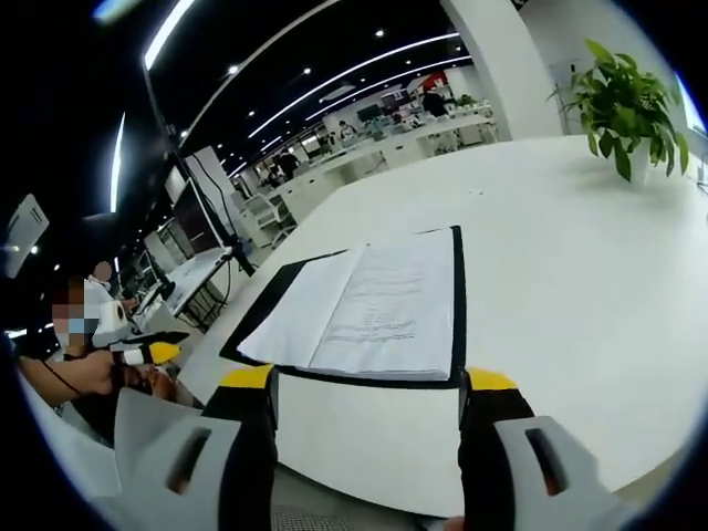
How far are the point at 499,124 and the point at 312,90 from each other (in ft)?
13.418

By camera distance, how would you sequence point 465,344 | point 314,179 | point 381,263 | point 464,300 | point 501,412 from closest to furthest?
point 501,412 < point 465,344 < point 464,300 < point 381,263 < point 314,179

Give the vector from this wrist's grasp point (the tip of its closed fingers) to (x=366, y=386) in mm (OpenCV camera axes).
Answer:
(0, 72, 120)

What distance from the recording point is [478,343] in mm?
226

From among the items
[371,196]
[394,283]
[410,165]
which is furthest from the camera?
[410,165]

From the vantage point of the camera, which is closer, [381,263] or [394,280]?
[394,280]

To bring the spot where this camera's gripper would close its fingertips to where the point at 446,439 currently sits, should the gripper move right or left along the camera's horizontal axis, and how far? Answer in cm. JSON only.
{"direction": "right", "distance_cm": 7.1}

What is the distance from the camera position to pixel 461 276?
0.317m

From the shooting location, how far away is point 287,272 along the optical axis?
603 mm

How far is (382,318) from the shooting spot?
310mm

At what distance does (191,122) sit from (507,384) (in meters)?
4.413

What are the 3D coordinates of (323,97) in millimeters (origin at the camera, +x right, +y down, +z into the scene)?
(-1040, -4518, 4830)

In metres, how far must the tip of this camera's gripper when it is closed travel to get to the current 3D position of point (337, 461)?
0.146

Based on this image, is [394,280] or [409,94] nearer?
[394,280]

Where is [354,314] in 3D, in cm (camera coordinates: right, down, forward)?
(-1.3, 6.5, 34.1)

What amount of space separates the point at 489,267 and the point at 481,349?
0.448 feet

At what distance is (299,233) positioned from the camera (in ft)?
2.791

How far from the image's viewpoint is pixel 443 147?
157.79 inches

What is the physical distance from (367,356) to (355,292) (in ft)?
0.445

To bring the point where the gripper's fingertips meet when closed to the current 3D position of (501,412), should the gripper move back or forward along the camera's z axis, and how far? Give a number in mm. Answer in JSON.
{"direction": "back", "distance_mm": 38}

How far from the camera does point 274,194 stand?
3.064 m

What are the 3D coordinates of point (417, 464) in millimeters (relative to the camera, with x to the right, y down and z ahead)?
(48, 173, 151)

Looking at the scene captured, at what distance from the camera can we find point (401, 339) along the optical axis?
0.265m

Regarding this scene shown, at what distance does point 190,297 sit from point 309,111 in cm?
624.5

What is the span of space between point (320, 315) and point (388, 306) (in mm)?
122

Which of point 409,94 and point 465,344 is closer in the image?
point 465,344

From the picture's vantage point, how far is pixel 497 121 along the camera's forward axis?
2097mm
